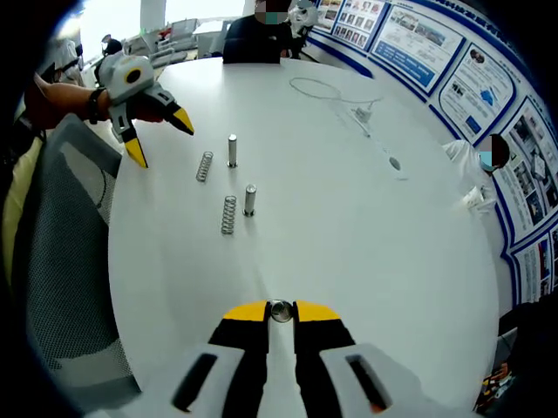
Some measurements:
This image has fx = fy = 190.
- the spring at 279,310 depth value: 5 inches
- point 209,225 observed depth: 9 inches
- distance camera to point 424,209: 13 inches
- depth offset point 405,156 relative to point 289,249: 7 inches
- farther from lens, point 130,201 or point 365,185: Point 365,185
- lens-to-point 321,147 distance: 13 inches
